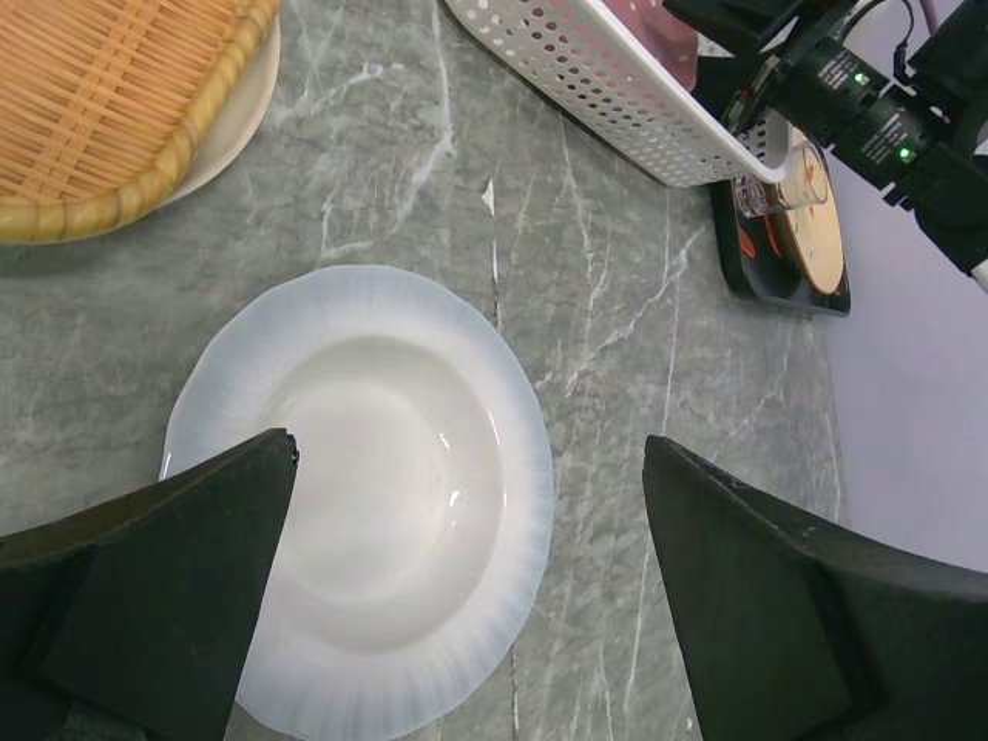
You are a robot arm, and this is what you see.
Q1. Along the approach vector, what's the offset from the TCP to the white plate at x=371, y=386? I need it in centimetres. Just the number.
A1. 8.4

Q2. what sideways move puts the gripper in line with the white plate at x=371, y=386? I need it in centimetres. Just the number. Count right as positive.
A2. -4.9

